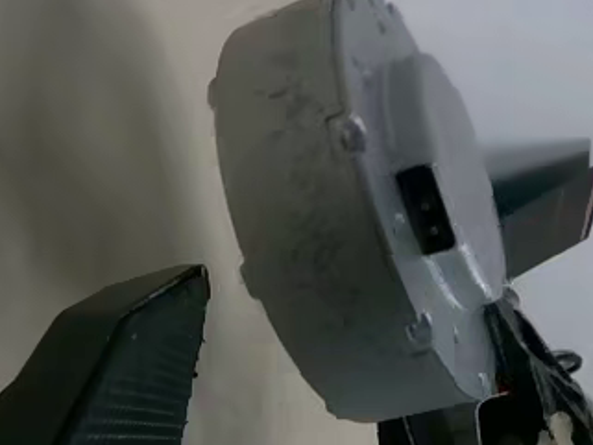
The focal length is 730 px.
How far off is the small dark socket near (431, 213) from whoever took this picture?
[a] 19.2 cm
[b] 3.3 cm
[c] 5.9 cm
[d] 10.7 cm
d
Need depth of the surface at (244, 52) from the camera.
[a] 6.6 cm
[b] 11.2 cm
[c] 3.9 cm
b
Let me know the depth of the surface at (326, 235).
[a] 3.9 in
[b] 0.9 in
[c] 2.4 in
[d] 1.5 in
a
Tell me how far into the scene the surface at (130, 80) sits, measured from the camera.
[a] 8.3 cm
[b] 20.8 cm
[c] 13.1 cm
b
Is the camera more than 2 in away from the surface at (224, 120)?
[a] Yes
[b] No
a
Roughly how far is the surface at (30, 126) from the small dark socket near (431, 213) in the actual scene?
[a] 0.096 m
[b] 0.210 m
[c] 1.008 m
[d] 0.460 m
a
